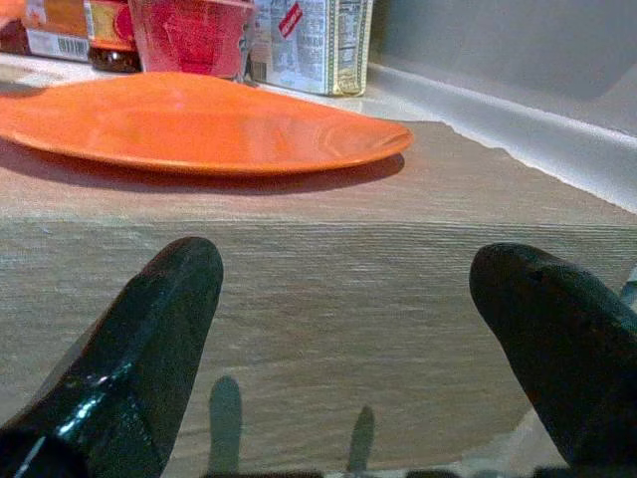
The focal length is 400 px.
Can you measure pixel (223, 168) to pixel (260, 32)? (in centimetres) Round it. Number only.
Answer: 42
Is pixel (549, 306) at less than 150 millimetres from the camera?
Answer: yes
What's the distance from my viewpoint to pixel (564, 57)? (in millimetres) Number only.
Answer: 296
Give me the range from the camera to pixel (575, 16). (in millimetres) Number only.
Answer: 287
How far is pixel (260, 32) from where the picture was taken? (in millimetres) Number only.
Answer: 505
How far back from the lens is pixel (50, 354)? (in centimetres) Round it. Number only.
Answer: 17
